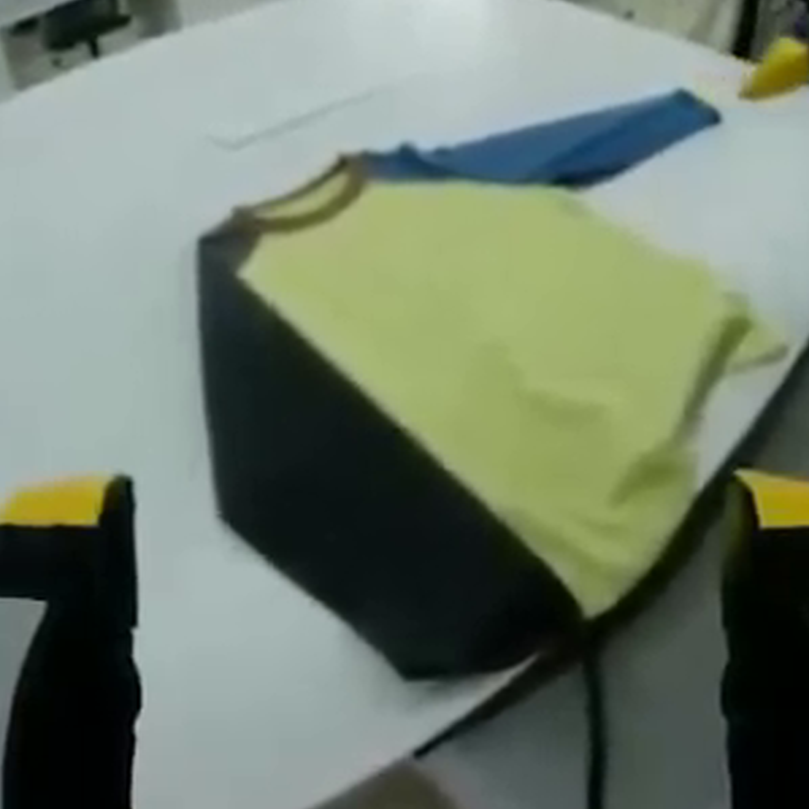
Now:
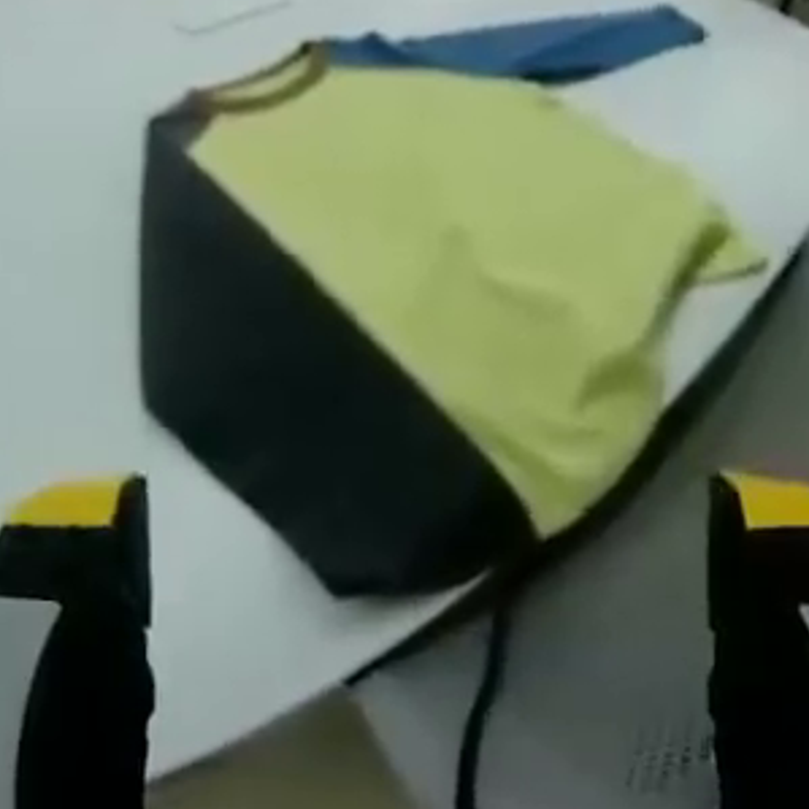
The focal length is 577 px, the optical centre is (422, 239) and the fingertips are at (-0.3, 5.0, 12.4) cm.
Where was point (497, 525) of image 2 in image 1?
[546, 612]
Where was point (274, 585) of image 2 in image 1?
[344, 669]
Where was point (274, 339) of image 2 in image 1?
[334, 454]
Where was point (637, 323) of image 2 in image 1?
[667, 420]
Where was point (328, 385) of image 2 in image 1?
[386, 495]
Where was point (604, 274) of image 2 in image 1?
[634, 376]
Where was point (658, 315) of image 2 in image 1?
[687, 410]
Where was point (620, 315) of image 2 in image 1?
[651, 414]
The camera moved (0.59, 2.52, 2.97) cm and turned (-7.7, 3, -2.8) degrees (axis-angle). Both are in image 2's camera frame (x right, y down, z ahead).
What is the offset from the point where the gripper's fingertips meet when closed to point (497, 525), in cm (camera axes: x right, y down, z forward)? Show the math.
Match in image 1: (546, 612)
Lens distortion: too large to triangulate
Depth by eye ≈ 22.0 cm
Right of the camera ≈ 3.1 cm
Down from the camera ≈ 12.1 cm
From the fingertips = (right, down, depth) - fingertips = (3.1, 12.1, 22.0) - (-0.3, 5.0, 12.4) = (3.4, 7.1, 9.6) cm
Between the fingers? no
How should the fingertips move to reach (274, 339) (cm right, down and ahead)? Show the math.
Match in image 1: (334, 454)
Lens distortion: too large to triangulate
Depth by eye ≈ 28.1 cm
Right of the camera ≈ -7.5 cm
Down from the camera ≈ 5.1 cm
From the fingertips = (right, down, depth) - fingertips = (-7.5, 5.1, 28.1) - (-0.3, 5.0, 12.4) = (-7.2, 0.1, 15.7) cm
Between the fingers? no
